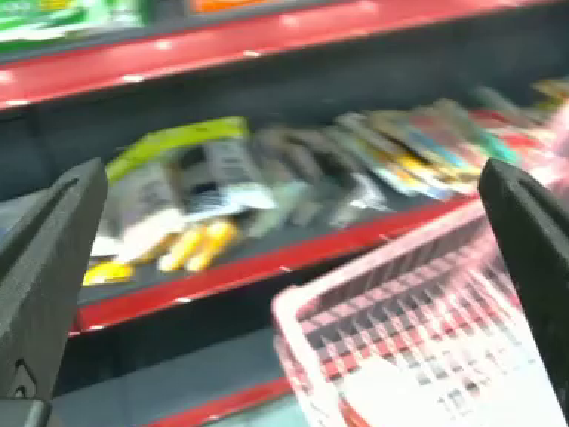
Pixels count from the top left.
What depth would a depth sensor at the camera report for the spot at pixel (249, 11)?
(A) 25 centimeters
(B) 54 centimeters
(B) 54 centimeters
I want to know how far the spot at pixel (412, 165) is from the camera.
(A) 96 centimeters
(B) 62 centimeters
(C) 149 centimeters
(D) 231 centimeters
(A) 96 centimeters
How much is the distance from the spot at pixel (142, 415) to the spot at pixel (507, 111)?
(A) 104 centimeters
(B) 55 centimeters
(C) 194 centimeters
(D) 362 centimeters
(A) 104 centimeters
